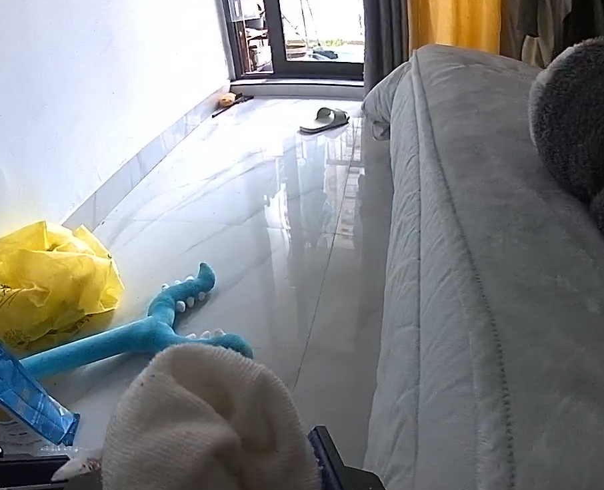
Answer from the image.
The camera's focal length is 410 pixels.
Q: Estimate how far from the lens the spot at pixel (305, 160) is. I need it in inches. Reply in plain English.
A: In this image, the depth of the spot at pixel (305, 160) is roughly 54.8 in.
Q: Range to the spot at pixel (231, 460), in inches? Reply in plain English.
A: Along the camera's viewing axis, the spot at pixel (231, 460) is 3.0 in out.
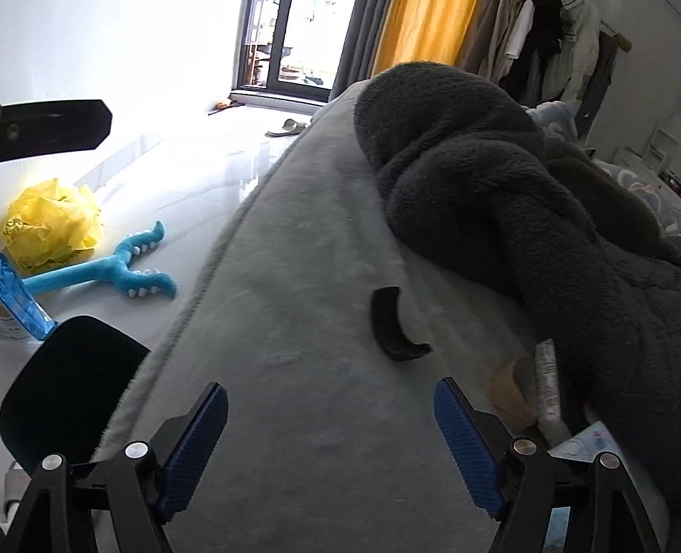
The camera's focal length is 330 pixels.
Q: Estimate how far from the lens the spot at pixel (265, 167) is. I need it in inches. Reply in plain English.
A: In this image, the depth of the spot at pixel (265, 167) is roughly 50.0 in.
Q: Range to the spot at pixel (588, 350), in inches? Reply in plain English.
A: Along the camera's viewing axis, the spot at pixel (588, 350) is 7.8 in out.
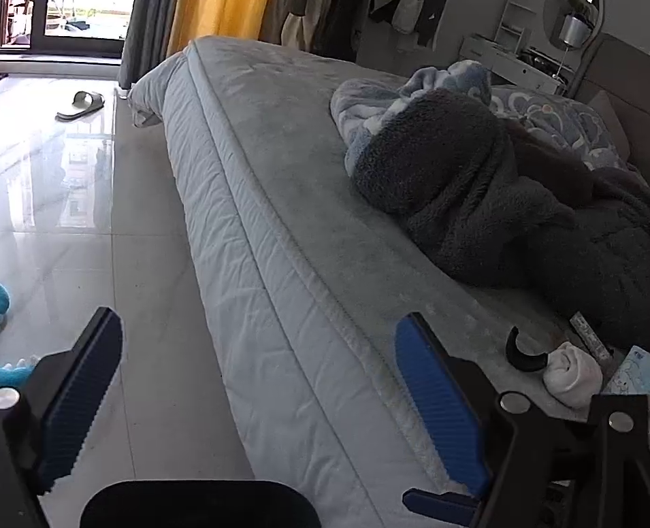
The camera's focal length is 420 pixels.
Q: Estimate how far from the lens the spot at pixel (527, 104) is. I need it in inches. Reply in plain English.
A: In this image, the depth of the spot at pixel (527, 104) is roughly 38.8 in.
Q: Range to the spot at pixel (302, 37), in inches? Reply in plain English.
A: Along the camera's viewing axis, the spot at pixel (302, 37) is 64.1 in out.
